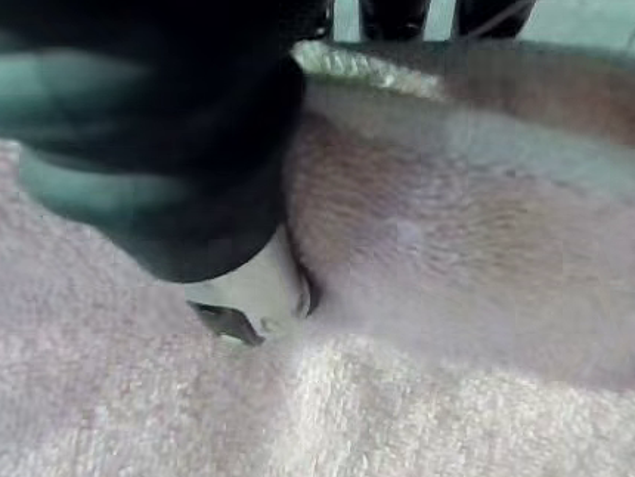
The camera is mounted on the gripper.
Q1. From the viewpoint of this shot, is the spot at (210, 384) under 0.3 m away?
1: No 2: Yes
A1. 2

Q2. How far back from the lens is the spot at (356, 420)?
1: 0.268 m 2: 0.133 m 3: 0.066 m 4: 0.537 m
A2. 2

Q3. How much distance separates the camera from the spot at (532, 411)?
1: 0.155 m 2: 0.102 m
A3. 1

